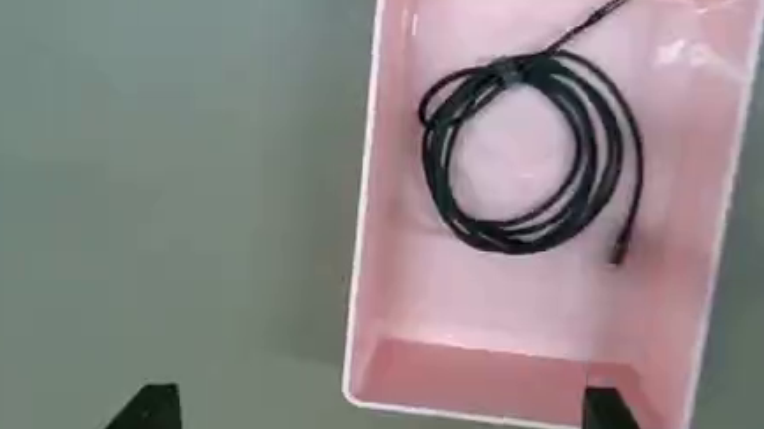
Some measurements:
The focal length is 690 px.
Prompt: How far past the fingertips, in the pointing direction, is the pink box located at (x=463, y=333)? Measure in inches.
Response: 15.3 in along the approach axis.

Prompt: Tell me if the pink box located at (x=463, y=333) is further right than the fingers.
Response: yes

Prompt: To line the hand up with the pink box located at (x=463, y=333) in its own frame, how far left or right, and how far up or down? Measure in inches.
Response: Shift 1.4 in right and 5.0 in down.

